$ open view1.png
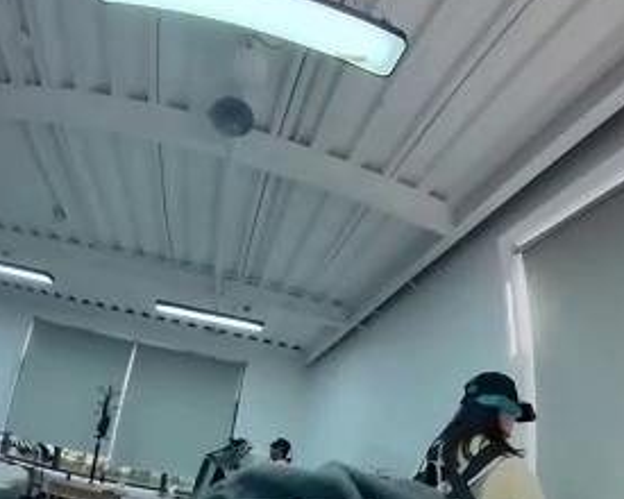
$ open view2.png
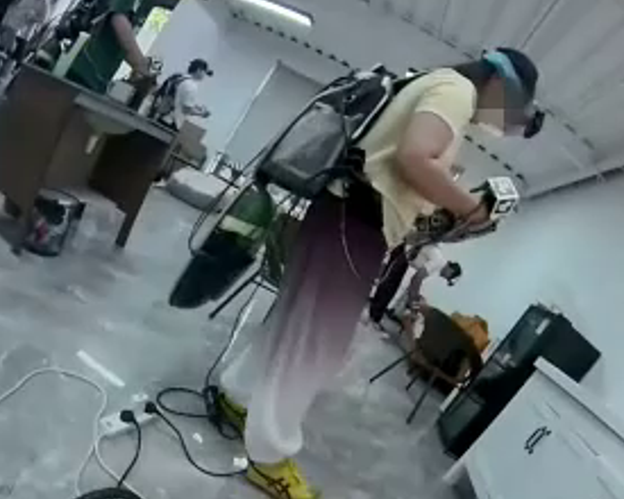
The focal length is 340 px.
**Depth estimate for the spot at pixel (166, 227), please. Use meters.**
3.0 m

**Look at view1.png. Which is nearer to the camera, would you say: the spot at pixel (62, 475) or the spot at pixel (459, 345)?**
the spot at pixel (459, 345)

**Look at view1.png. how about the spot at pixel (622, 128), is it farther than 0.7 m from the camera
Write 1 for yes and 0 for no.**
1

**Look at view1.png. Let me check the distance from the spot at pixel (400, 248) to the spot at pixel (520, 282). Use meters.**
1.1 m

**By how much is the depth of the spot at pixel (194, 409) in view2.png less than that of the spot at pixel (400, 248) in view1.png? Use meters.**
1.8 m

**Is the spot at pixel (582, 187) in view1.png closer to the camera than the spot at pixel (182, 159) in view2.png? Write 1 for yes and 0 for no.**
1

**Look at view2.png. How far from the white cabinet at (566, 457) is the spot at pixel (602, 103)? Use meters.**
3.0 m

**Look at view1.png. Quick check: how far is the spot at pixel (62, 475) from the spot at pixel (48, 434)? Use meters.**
0.6 m

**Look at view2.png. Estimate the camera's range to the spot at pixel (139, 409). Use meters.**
0.9 m

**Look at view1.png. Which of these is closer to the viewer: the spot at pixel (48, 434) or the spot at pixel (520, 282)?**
the spot at pixel (520, 282)

